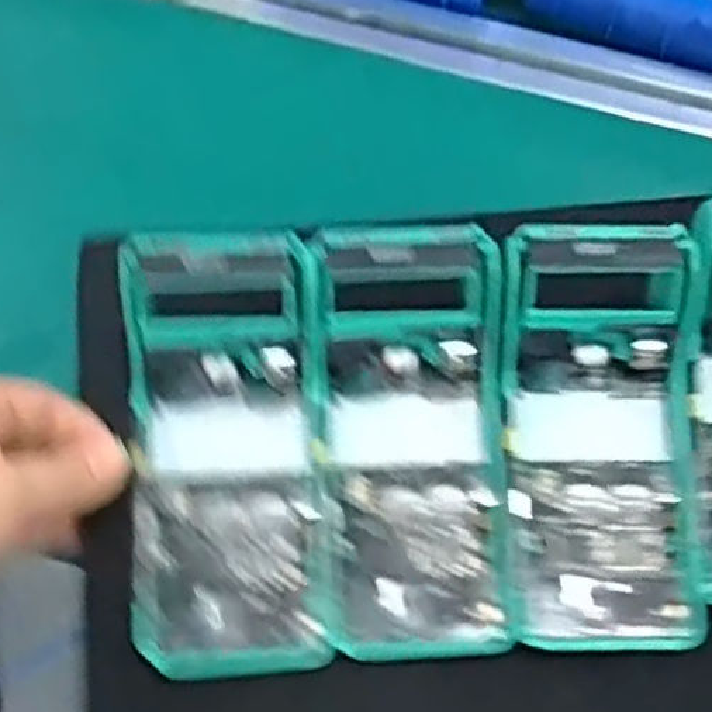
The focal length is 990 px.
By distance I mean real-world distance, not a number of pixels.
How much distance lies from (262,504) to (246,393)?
0.167ft

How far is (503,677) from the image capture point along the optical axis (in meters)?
0.388

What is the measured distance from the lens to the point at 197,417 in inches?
16.78

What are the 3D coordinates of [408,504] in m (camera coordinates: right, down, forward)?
(0.023, 0.064, 0.415)

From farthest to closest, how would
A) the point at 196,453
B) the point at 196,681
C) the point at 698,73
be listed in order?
1. the point at 698,73
2. the point at 196,453
3. the point at 196,681

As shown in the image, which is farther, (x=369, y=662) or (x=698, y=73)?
(x=698, y=73)

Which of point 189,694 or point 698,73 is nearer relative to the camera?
point 189,694

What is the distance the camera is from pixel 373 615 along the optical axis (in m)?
0.391

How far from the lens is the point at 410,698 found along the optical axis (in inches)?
15.07

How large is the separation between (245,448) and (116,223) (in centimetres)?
22.9

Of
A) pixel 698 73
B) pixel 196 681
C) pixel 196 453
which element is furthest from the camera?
pixel 698 73

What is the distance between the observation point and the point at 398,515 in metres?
0.413

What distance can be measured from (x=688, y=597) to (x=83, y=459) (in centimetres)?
24.7

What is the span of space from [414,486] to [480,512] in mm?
31

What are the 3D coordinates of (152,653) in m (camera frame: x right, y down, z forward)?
(-0.080, 0.118, 0.378)

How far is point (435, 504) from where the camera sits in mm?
414

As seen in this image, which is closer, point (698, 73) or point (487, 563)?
point (487, 563)

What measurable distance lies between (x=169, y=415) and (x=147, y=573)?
0.234ft

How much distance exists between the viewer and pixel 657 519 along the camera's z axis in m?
0.405

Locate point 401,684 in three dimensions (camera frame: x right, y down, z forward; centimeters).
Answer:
(1.8, 13.3, 38.3)

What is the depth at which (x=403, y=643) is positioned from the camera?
1.262 ft

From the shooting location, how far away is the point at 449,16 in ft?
1.823

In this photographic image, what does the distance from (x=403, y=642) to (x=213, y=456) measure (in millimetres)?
113
